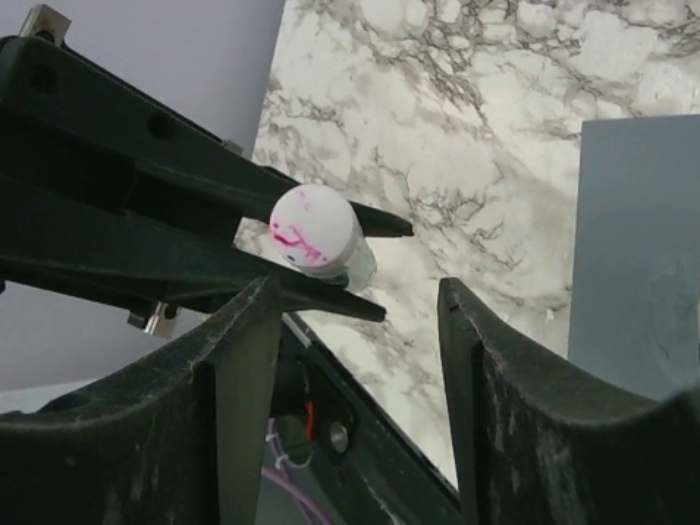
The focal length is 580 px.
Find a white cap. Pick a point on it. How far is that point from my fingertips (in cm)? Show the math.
Where the fingertips would meet: at (357, 288), depth ≈ 14.9 cm
White cap: at (311, 223), depth ≈ 13.3 cm
Ahead = object depth − fingertip depth = 13.3 − 14.9 = -1.6 cm
Right of the fingertips ≈ -1.0 cm
Down from the fingertips ≈ -1.7 cm
Distance = √(ahead² + right² + down²) = √((-1.6)² + (-1.0)² + (-1.7)²) = 2.5 cm
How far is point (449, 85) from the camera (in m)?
0.48
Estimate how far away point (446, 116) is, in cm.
48.8
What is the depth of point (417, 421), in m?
0.51
